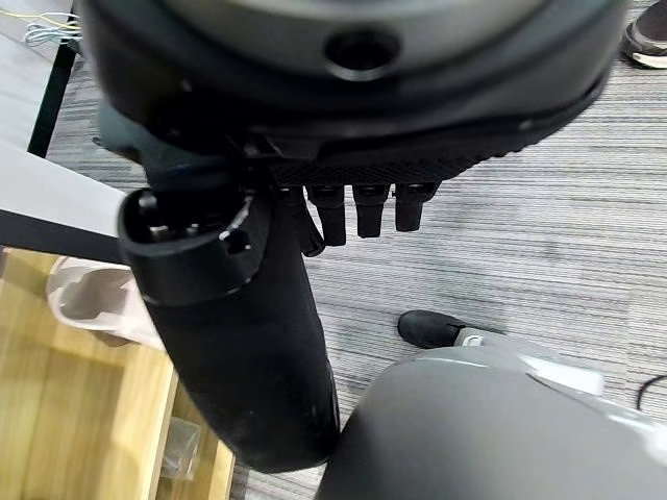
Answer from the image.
the spot at pixel 618,343 range from camera: 52 centimetres
the spot at pixel 73,64 range from camera: 96 centimetres
the spot at pixel 579,432 range from camera: 8 centimetres
the spot at pixel 350,442 range from camera: 9 centimetres
the spot at pixel 254,458 range from camera: 9 centimetres
the spot at pixel 260,298 range from camera: 6 centimetres
